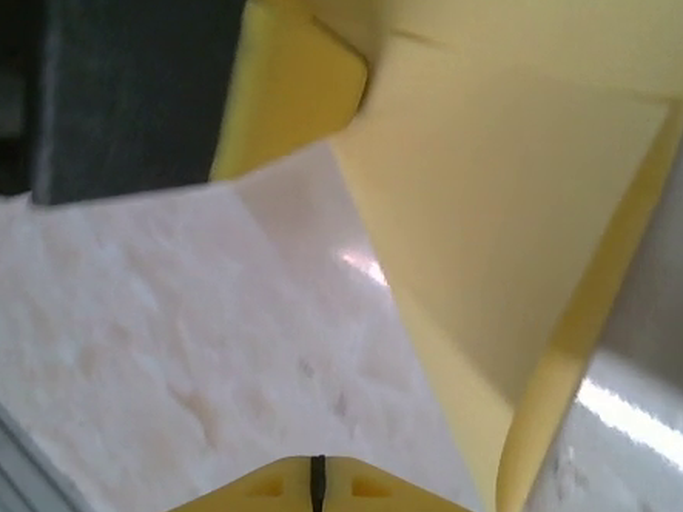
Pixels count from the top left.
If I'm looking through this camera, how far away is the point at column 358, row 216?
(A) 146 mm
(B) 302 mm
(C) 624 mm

(A)

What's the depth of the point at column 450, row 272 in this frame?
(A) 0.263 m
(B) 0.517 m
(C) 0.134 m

(C)

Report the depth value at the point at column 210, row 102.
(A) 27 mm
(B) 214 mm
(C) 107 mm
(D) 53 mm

(C)

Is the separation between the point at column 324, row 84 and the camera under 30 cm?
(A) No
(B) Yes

(B)

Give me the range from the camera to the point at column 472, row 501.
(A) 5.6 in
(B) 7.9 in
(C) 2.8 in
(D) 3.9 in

(A)

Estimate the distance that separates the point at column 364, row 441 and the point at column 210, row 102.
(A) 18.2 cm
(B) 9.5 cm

(B)

